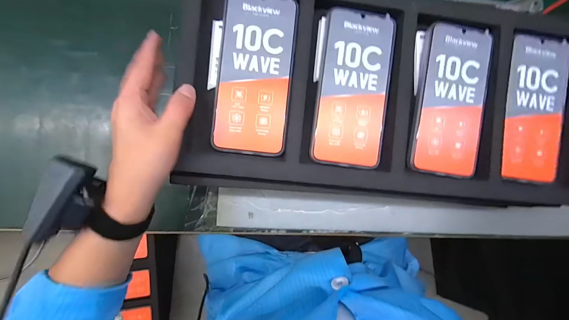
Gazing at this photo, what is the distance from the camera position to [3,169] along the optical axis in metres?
0.378

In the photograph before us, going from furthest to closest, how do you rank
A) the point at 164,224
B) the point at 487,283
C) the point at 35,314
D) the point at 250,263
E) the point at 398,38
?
the point at 487,283
the point at 250,263
the point at 164,224
the point at 398,38
the point at 35,314

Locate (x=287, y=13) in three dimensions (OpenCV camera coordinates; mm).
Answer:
(3, -160, 289)

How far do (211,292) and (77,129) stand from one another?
352mm

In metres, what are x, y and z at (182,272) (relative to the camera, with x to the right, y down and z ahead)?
(-0.411, 0.451, 1.060)

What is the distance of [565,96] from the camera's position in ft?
1.055

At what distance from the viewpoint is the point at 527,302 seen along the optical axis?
0.728m

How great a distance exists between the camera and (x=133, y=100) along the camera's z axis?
0.756ft

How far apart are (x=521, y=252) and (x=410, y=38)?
0.737 metres

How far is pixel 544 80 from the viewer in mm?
320

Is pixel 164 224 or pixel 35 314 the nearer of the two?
pixel 35 314

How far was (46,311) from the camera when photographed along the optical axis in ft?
0.743

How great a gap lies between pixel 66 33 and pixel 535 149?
637 mm

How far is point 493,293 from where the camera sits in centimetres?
82.7

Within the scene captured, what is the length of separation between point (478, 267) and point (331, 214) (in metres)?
0.766

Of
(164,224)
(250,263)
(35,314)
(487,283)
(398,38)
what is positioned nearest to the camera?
(35,314)

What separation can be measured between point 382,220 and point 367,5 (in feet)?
0.996

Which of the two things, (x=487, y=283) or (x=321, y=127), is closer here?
(x=321, y=127)

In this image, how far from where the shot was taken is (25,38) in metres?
0.367

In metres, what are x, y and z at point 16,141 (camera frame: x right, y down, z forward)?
(-0.381, -0.026, 0.375)

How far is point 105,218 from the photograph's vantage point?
0.229 m

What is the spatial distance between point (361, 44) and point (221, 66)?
15.9 centimetres
